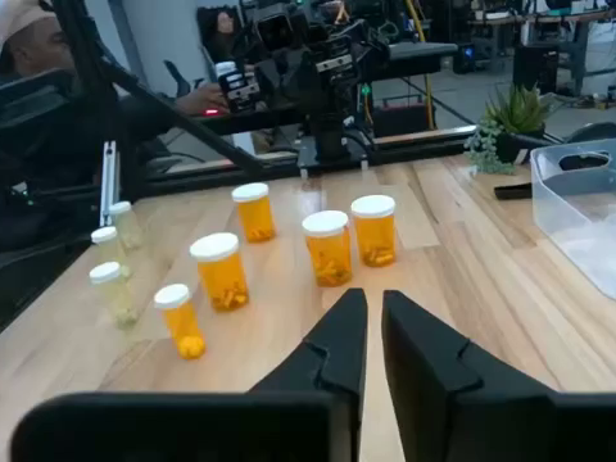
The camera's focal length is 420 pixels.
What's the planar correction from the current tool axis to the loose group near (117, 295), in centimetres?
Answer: left: 22.3 cm, then down: 13.7 cm
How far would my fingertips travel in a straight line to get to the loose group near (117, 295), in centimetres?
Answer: about 36.1 cm
